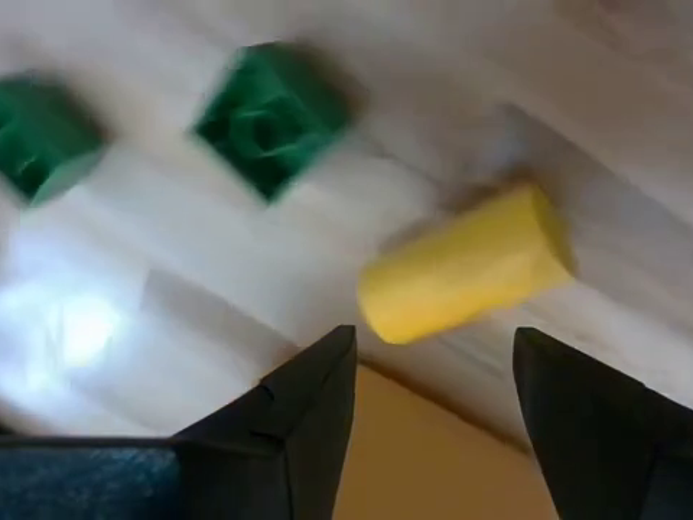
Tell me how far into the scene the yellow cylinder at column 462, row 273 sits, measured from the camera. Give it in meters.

~0.132 m.

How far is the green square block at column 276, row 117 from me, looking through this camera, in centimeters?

~13.0 cm.

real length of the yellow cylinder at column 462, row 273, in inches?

~2.5 in.

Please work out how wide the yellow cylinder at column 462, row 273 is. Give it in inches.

~1.1 in.

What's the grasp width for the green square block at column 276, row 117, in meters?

~0.037 m.

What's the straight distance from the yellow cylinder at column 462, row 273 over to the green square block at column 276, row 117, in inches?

~2.7 in.

